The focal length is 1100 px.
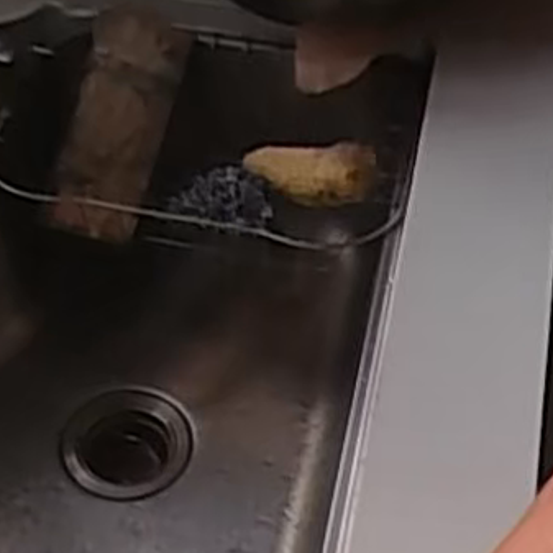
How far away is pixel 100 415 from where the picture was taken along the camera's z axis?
3.033 feet

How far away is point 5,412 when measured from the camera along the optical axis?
90.6 centimetres

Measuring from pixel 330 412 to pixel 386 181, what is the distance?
0.195 meters

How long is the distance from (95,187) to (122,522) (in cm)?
27.1

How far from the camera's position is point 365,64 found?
3.091 ft

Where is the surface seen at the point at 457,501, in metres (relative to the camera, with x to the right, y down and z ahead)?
(0.111, 0.138, 0.679)

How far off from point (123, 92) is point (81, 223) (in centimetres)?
12.5

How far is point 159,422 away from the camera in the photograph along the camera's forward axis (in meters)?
0.924

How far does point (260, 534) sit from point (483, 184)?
0.312m

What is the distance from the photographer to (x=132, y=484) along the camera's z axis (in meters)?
0.879

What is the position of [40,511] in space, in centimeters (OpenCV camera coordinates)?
(-18.5, 18.4, 84.3)

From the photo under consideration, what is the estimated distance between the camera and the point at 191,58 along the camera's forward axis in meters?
0.922

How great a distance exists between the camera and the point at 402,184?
0.848 m

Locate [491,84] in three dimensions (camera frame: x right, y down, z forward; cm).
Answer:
(16.3, -14.5, 88.7)

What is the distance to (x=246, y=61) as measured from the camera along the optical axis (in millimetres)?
951

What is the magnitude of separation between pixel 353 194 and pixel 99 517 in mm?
321

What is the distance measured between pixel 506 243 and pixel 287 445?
0.229 m

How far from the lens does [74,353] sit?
94.8 cm
